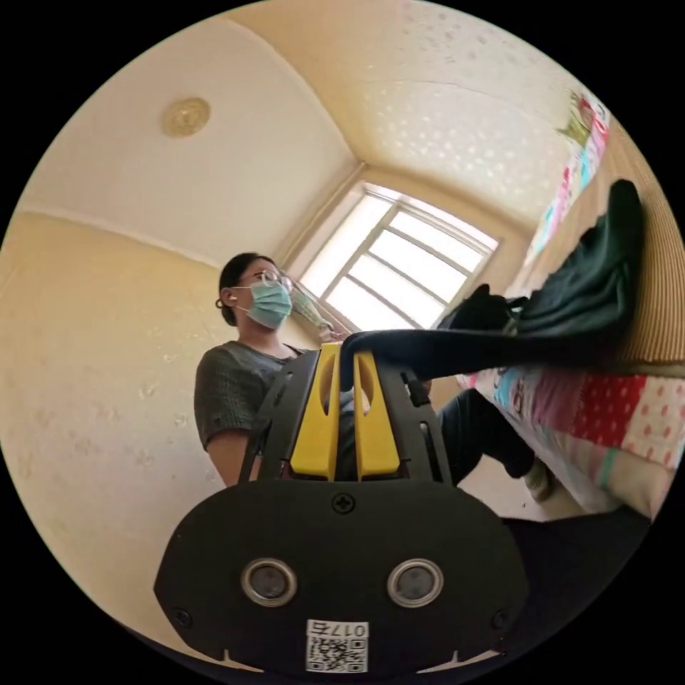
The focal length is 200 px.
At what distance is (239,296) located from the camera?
1.419 ft
